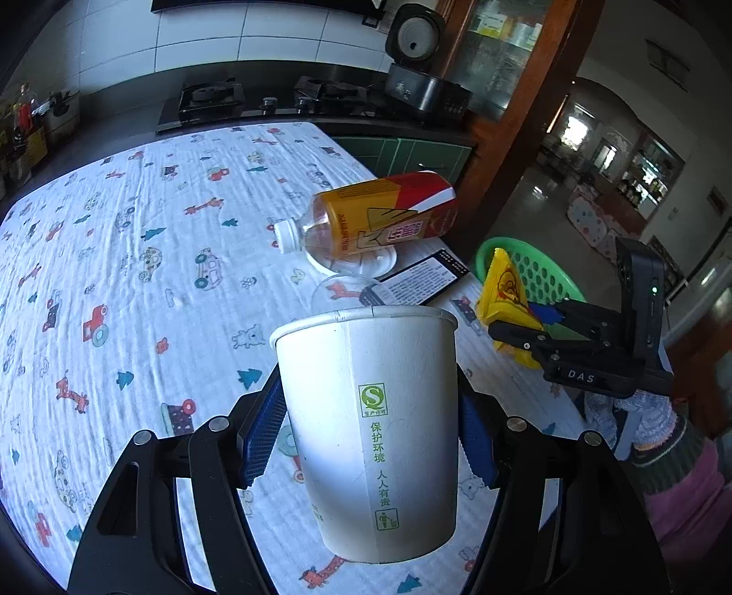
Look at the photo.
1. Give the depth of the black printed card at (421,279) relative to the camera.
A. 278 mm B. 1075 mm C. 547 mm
A
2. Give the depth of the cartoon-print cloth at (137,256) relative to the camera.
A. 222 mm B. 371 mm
A
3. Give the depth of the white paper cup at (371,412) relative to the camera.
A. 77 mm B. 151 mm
A
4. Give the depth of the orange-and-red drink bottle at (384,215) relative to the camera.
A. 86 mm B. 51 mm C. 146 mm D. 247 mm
D
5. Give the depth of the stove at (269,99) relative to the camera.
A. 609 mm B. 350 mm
A
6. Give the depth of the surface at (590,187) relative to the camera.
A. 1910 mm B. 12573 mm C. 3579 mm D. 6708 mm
C
